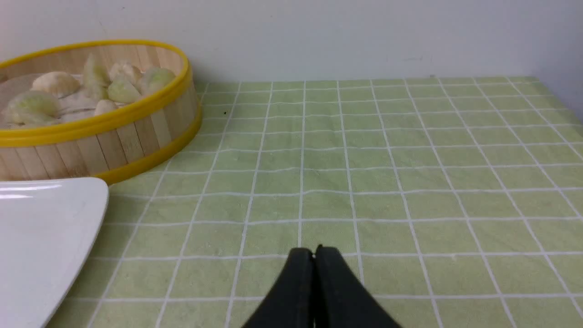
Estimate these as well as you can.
[request] How about the whitish dumpling seen at (x=57, y=83), does it exceed 1 cm across?
[reply] Yes.
[request] the depth at the plate seen at (x=51, y=208)?
[reply] About 37.6 cm.
